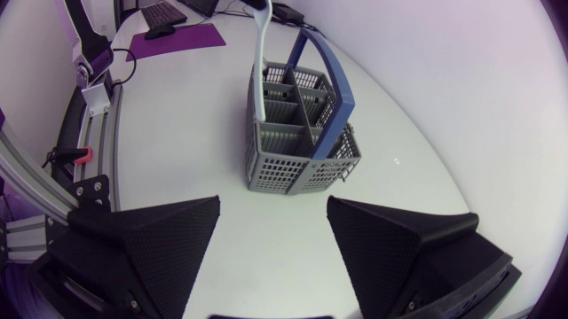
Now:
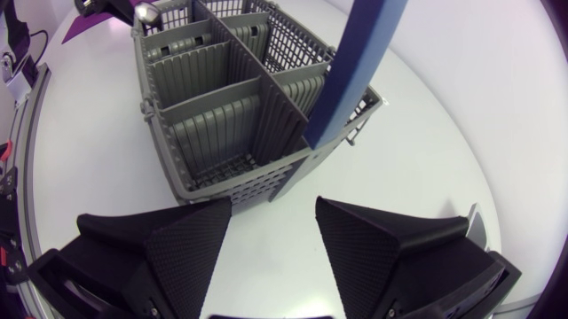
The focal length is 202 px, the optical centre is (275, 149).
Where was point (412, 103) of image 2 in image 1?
[416, 161]
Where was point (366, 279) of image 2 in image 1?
on the gripper
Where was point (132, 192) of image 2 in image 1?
[239, 212]
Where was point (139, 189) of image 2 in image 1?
[245, 210]
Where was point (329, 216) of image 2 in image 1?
on the gripper
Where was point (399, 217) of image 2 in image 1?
on the gripper
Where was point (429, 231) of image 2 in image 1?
on the gripper
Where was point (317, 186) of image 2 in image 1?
hidden
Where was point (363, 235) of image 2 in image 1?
on the gripper
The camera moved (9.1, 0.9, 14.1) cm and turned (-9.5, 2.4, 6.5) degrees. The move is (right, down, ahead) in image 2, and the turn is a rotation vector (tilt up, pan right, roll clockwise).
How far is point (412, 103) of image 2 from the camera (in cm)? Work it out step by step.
Match in image 1: (416, 161)
Lens distortion: too large to triangulate
Depth by eye: about 36.4 cm
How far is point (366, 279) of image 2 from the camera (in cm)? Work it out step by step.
Match in image 1: it moves with the camera, so can't triangulate
Depth by eye: about 5.4 cm
